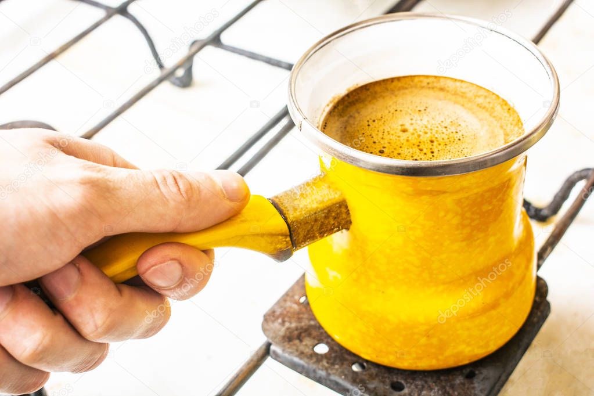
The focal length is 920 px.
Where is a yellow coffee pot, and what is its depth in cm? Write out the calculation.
Location: (402, 212)
Opposite edges: (323, 326), (508, 34)
Span in the image = √((508 − 323)² + (326 − 34)²) = 346 px
Real span ≈ 11.5 cm
Depth = focal length × real span ÷ span in the image = 920 × 11.5 ÷ 346 = 30.6 cm
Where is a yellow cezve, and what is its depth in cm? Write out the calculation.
Location: (424, 228)
Opposite edges: (422, 368), (427, 76)
Span in the image = √((427 − 422)² + (368 − 76)²) = 292 px
Real span ≈ 9.9 cm
Depth = focal length × real span ÷ span in the image = 920 × 9.9 ÷ 292 = 31.2 cm
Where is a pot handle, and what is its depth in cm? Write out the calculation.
Location: (241, 230)
Opposite edges: (92, 261), (345, 206)
Span in the image = √((345 − 92)² + (261 − 206)²) = 259 px
Real span ≈ 8.1 cm
Depth = focal length × real span ÷ span in the image = 920 × 8.1 ÷ 259 = 28.8 cm
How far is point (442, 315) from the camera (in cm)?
30.9
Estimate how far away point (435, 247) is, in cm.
29.6
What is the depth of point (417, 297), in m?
0.31
